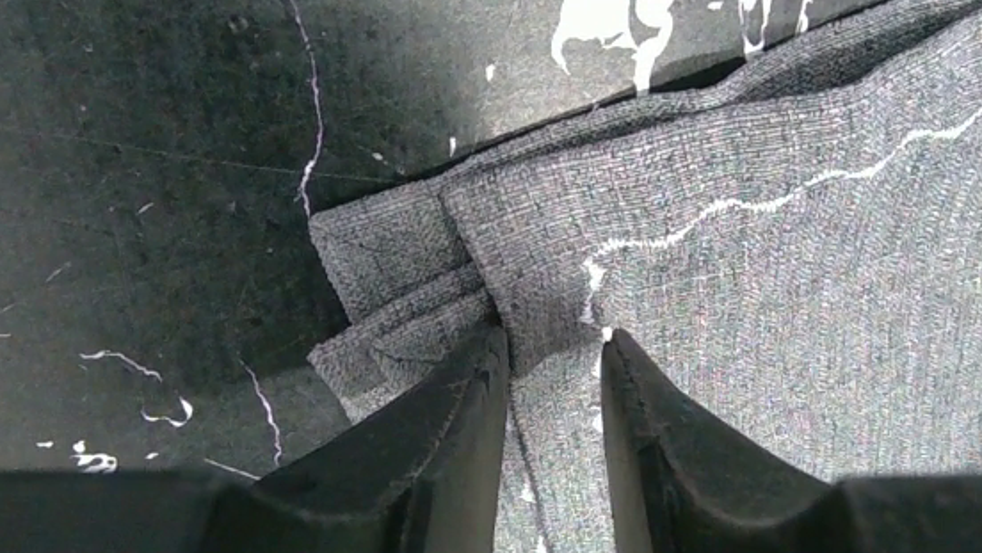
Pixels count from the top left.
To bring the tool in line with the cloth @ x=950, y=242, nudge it right.
